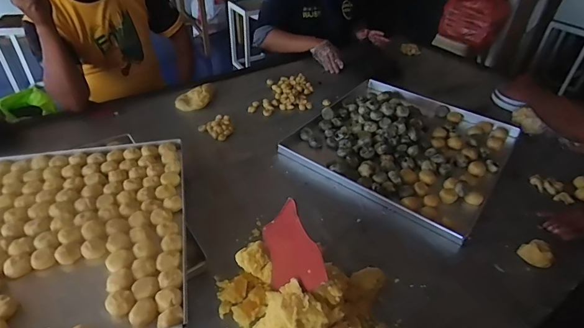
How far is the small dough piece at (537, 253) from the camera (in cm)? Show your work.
Opposite edges: (516, 253), (553, 253)
Actual size ≈ 7.3 cm
Size in the image = 553 − 516 = 37 px
Focal length ≈ 360 px
Distance from the camera = focal length × actual size ÷ size in the image = 360 × 7.3 ÷ 37 = 71.0 cm
